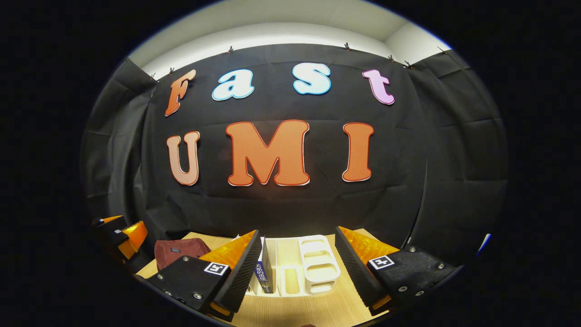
Q: How far is the book at x=264, y=272 from where the picture was taken? Roughly is fine.
A: 30 centimeters
Q: How far is point x=376, y=186 from where the picture was taken? Roughly is fine.
A: 70 centimeters
Q: How far is point x=361, y=90 from where the picture was taken? Roughly is fine.
A: 61 centimeters
Q: How far is point x=349, y=62 from where the picture was taken? Roughly is fine.
A: 59 centimeters
Q: How far is point x=285, y=238 from where the picture was taken? Roughly is fine.
A: 48 centimeters
Q: How far is point x=232, y=169 from where the picture was taken? Roughly is fine.
A: 65 centimeters
Q: Would point x=306, y=161 be more than 29 centimeters from the camera in this shot?
A: yes
